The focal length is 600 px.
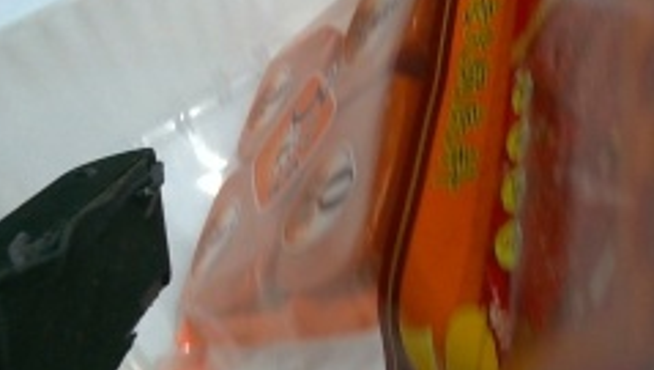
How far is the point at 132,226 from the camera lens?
81mm

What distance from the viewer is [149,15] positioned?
0.259 m

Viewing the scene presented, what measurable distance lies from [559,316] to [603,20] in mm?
60

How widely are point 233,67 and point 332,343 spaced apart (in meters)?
0.179

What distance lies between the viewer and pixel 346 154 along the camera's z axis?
6.98 inches

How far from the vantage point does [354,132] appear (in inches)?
7.07

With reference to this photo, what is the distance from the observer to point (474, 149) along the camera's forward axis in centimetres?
13.3

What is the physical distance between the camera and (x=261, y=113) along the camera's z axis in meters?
0.273

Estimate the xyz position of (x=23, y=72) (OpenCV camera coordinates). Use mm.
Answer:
(-116, -44, 242)

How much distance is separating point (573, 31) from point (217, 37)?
0.207 meters

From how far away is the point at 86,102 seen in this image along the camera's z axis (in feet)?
0.892

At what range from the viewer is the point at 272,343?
204mm

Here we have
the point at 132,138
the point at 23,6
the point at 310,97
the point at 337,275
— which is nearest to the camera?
the point at 337,275

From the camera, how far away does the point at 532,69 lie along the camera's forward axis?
0.128m

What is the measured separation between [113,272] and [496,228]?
0.239 feet

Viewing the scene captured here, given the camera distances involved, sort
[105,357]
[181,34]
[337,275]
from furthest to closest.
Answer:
[181,34], [337,275], [105,357]

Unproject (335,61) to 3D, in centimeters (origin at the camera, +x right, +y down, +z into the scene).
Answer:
(0.3, -4.7, 22.3)

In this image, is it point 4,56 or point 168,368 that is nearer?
point 4,56

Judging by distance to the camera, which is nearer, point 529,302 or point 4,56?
point 529,302

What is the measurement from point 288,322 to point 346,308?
33 mm

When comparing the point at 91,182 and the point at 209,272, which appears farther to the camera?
the point at 209,272

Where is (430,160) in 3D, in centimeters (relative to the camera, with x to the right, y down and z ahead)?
(2.5, -0.6, 14.1)

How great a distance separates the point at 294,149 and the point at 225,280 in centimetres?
5.3
